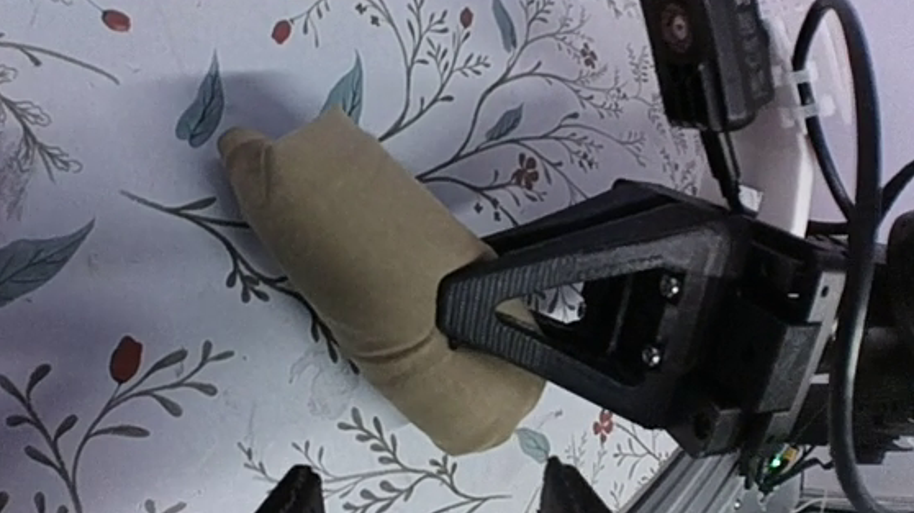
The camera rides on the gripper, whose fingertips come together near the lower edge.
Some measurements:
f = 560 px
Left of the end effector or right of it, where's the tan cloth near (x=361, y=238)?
left

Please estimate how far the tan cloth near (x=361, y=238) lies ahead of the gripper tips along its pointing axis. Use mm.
~52 mm

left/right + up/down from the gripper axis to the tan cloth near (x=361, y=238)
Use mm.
left by 17 mm, then up by 25 mm

